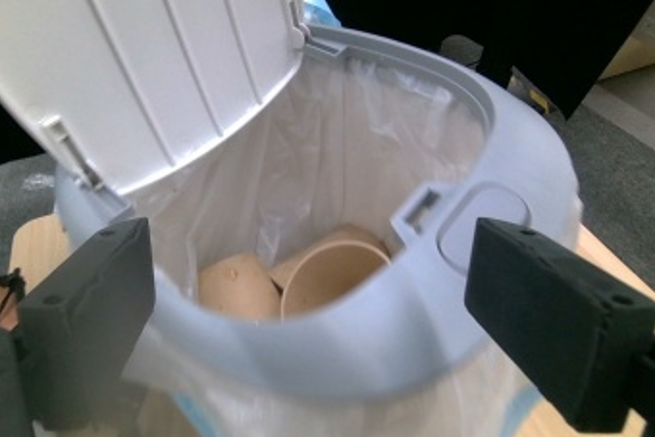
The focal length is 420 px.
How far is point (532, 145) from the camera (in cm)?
16.4
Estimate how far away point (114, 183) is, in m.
0.195
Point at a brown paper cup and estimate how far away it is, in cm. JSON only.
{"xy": [237, 289], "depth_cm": 29.5}
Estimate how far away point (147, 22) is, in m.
0.183
